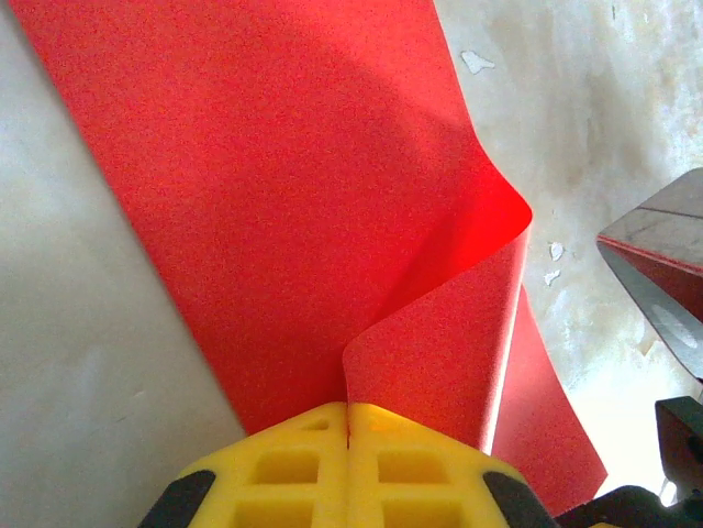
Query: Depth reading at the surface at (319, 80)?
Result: The surface at (319, 80) sits about 96 millimetres away.
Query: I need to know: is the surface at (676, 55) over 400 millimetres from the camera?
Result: No.
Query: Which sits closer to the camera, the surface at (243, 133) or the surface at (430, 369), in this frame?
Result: Going with the surface at (243, 133).
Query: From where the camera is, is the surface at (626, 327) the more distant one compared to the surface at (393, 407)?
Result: Yes.
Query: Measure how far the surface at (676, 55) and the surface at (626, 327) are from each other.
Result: The distance is about 163 millimetres.
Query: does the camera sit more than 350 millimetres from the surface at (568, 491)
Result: No.
